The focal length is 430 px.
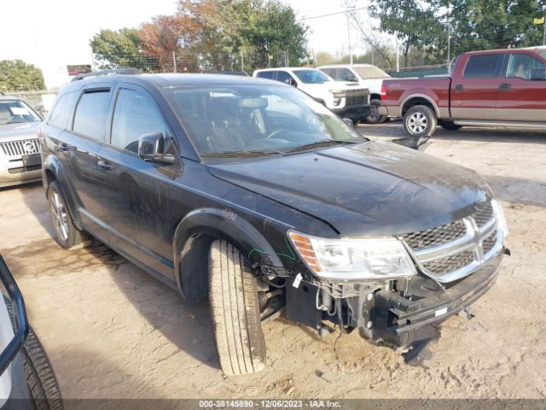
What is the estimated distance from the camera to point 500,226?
2682 mm

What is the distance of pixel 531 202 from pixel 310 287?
4.45 m

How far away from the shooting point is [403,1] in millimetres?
21969

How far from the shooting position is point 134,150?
3.25 metres

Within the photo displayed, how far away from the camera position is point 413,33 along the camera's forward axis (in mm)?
21875

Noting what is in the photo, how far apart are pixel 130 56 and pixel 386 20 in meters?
24.3

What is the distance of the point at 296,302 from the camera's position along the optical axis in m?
2.32

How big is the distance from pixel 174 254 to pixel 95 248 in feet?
7.82

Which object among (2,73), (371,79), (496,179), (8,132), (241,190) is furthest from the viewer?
(2,73)

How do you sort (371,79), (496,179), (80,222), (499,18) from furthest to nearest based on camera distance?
(499,18) > (371,79) > (496,179) > (80,222)

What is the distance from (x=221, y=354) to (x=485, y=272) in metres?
1.60

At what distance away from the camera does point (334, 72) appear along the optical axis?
14.6m

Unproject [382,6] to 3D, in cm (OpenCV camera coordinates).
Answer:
(585, -1059, 2289)

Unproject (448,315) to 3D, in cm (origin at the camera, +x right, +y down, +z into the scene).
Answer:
(92, 58, 226)

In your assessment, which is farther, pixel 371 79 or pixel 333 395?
pixel 371 79

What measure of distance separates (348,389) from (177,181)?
1.64 meters

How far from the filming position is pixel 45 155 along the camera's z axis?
16.0ft

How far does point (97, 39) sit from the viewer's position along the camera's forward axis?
4556 centimetres

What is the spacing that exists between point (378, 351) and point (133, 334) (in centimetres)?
174

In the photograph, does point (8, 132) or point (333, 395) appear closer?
point (333, 395)

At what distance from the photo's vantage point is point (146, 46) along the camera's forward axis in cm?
3609

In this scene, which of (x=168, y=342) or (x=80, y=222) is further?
(x=80, y=222)

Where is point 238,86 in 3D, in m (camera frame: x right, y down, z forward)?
(-0.29, -0.98, 3.54)
